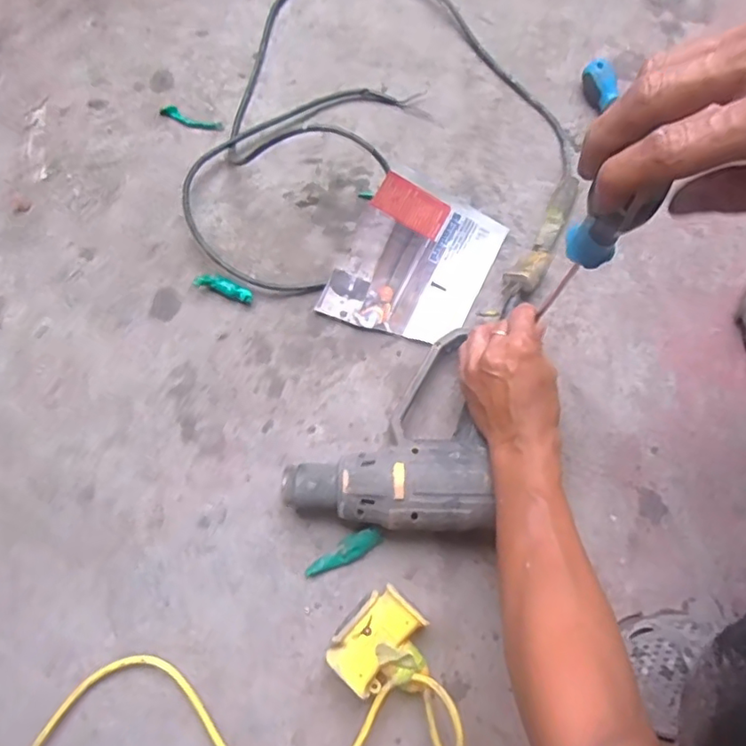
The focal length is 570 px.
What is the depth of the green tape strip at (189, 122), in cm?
63.1
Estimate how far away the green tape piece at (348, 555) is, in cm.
53.1
